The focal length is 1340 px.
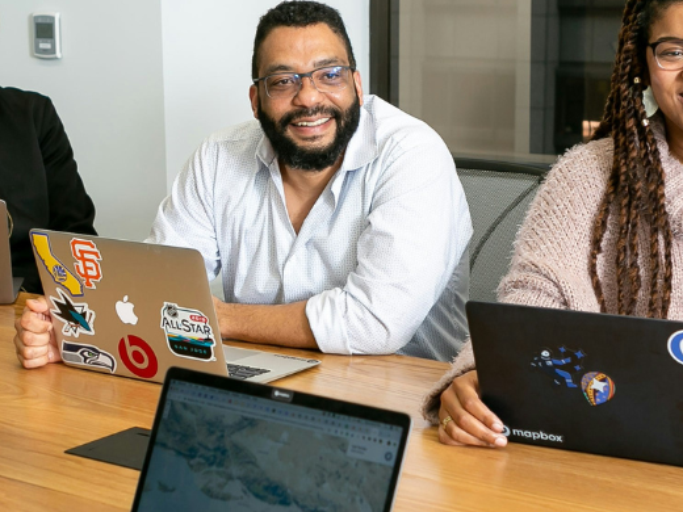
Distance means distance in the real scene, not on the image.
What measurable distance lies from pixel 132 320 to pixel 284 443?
0.90 m

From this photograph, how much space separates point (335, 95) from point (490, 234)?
1.84 feet

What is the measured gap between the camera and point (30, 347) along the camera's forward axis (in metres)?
2.27

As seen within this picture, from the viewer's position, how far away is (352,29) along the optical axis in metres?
4.37

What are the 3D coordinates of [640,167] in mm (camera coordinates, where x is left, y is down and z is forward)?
(-518, -153, 2351)

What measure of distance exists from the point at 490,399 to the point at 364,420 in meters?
0.57

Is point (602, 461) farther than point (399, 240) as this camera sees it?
No

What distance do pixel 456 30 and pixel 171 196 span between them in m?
1.61

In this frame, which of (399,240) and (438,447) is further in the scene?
(399,240)

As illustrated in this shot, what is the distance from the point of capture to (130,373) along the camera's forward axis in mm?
2214

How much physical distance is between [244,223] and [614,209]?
87cm

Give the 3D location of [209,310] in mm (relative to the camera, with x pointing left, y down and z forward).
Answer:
(202, 83, 2040)

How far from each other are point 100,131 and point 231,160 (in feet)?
3.69

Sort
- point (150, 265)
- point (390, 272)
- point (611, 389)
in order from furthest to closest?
1. point (390, 272)
2. point (150, 265)
3. point (611, 389)

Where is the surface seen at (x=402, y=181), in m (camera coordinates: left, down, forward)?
(-0.12, -0.15, 2.66)

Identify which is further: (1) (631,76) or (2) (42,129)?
(2) (42,129)

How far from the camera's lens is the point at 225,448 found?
4.43ft

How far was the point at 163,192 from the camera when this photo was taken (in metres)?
3.85

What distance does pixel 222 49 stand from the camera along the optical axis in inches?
155

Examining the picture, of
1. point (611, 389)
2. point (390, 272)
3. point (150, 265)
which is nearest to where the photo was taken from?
point (611, 389)

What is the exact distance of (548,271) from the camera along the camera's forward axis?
229cm

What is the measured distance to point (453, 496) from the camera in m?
1.63

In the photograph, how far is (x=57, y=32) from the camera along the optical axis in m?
3.92
